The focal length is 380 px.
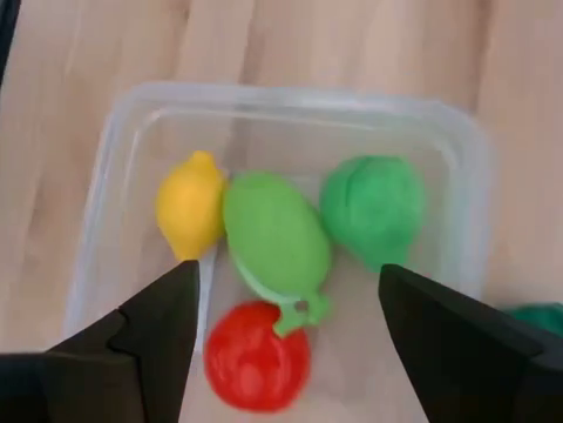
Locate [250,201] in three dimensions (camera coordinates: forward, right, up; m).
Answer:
(0.185, -0.016, 0.005)

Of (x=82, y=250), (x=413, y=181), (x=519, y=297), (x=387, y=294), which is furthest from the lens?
(x=82, y=250)

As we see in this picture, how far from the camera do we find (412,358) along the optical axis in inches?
3.67

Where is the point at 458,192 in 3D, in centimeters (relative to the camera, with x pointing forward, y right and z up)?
(21.3, 9.5, 1.0)

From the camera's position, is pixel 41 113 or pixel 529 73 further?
pixel 41 113

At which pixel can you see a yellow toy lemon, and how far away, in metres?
[190, 206], 0.194 metres

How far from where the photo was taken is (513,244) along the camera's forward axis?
0.205 m

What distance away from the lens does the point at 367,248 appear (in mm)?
179

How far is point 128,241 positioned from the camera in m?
0.242

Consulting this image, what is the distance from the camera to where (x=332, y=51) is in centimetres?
23.5

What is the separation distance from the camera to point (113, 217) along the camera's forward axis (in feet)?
0.807

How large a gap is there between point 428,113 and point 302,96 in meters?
0.073

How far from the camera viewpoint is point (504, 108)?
0.214m

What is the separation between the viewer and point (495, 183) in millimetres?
210

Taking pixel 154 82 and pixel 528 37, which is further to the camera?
pixel 154 82

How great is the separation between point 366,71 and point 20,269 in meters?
0.267

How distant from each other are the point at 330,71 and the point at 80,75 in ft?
0.589

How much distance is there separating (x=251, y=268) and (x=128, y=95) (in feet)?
0.519
